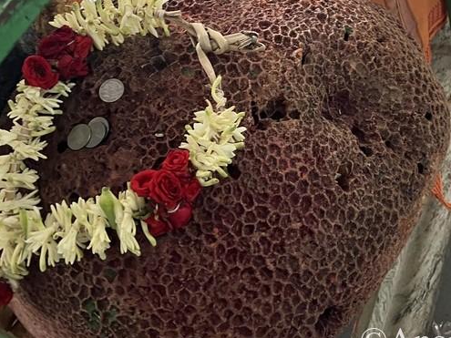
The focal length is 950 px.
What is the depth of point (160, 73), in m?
0.929
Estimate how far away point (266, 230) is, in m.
0.887
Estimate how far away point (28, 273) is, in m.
0.874
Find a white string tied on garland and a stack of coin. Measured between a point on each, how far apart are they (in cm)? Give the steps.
White string tied on garland: at (212, 41), depth ≈ 92.4 cm
Stack of coin: at (88, 134), depth ≈ 90.5 cm
Difference across the image ≈ 14.6 cm
Depth difference = 92.4 − 90.5 = 1.9 cm
Total distance = √(difference across the image² + depth difference²) = √(14.6² + 1.9²) = 14.7 cm
